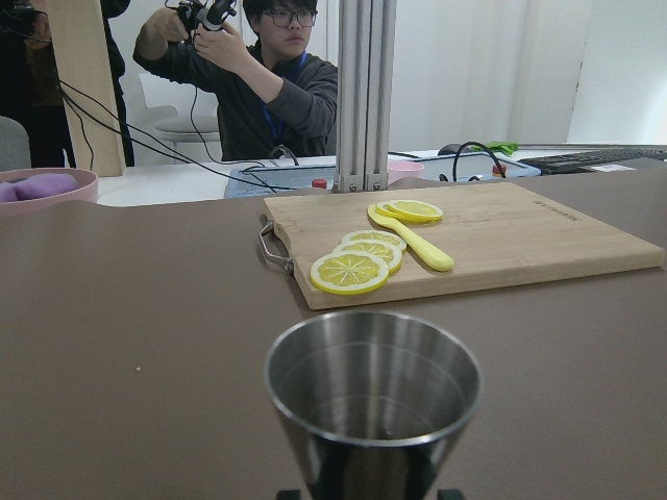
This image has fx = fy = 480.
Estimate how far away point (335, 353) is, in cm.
13.3
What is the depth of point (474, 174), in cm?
104.1
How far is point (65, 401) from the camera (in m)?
0.26
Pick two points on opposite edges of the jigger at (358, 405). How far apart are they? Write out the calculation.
Real span ≈ 4.2 cm
Endpoints: (274, 405), (477, 405)
Span in pixels = 477 − 274 = 203 px
